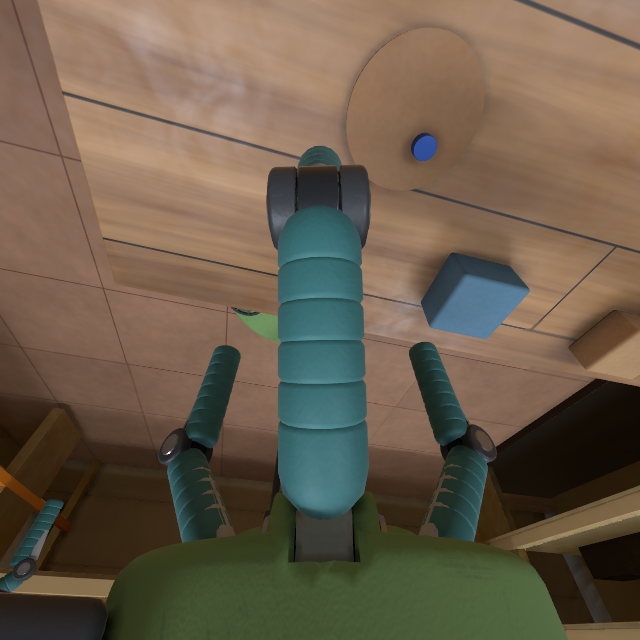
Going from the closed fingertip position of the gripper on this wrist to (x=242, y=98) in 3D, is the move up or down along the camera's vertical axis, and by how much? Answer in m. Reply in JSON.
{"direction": "up", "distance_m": 0.158}

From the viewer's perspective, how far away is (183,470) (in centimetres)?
10.3

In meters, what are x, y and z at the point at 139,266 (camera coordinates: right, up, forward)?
(-0.196, 0.058, 0.318)

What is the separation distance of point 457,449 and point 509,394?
2.059 m

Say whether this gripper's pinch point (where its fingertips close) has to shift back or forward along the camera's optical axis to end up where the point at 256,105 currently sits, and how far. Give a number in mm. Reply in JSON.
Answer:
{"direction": "forward", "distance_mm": 87}

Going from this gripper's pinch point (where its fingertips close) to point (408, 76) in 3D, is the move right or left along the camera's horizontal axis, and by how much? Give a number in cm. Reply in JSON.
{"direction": "right", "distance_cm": 6.0}

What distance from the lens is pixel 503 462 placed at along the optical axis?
2.335 m

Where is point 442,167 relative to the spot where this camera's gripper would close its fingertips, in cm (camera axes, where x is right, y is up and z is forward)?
(9.9, 12.0, 10.8)

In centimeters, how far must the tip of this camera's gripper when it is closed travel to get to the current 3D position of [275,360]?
153.6

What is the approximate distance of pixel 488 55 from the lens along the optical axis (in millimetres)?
198

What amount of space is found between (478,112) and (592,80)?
0.077 m

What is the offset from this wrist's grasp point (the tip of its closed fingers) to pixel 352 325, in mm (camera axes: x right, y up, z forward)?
(3, -7, -90)

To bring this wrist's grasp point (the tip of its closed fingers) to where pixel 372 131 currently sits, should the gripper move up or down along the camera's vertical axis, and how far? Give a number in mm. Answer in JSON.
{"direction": "up", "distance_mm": 139}

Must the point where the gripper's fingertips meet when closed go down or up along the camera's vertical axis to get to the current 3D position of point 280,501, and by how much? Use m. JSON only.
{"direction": "down", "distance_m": 0.034}

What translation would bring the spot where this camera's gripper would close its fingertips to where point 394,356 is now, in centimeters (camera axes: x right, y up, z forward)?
(40.2, -20.3, 145.1)

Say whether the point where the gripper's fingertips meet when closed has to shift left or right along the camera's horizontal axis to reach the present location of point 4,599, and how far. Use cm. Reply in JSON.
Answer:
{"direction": "left", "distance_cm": 3.9}

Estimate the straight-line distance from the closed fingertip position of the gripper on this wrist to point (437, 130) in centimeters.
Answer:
18.8

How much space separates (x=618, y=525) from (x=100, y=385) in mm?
3313

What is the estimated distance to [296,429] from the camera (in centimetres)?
4.0

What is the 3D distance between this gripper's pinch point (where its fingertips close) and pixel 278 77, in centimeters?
18.6
